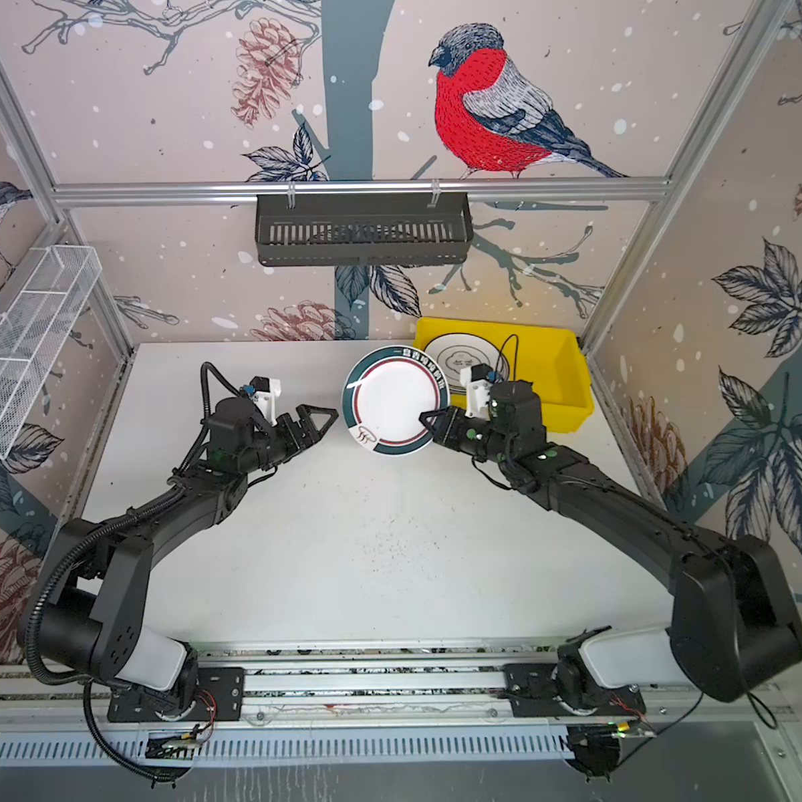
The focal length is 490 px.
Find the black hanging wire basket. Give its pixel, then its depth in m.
(309, 231), 1.104 m
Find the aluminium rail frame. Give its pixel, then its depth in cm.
(420, 686), 76.4 cm
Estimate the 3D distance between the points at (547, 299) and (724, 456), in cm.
51.7
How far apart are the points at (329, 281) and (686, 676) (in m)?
0.949
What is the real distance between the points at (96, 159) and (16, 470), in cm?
59.9
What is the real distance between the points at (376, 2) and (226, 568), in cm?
98.6
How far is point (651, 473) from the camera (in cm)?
104.1
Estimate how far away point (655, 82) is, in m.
0.847
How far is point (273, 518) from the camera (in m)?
0.940
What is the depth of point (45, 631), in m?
0.443
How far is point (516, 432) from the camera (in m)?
0.664
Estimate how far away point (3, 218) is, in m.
0.859
